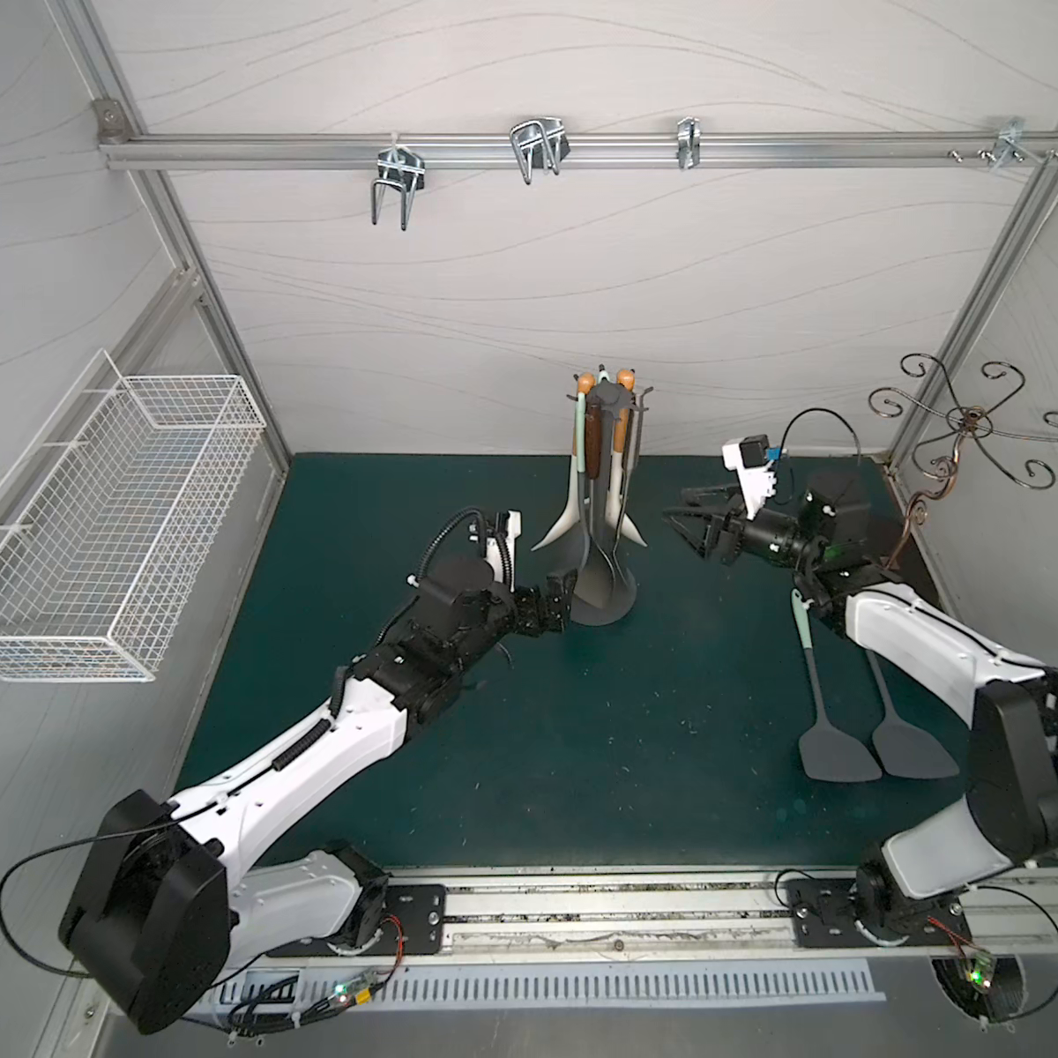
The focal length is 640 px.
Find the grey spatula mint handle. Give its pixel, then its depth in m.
(828, 755), 0.852 m
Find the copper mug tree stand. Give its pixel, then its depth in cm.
(949, 442), 86.2 cm
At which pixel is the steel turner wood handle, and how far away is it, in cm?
(600, 398), 73.7 cm
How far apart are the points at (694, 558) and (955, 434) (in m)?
0.39
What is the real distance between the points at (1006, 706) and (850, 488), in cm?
24.7
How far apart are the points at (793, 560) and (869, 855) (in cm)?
32.0
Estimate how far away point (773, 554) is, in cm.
74.6
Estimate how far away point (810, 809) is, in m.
0.83
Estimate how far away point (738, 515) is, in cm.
73.9
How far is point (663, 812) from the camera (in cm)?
83.2
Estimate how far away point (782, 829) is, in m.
0.82
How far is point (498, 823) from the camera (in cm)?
82.0
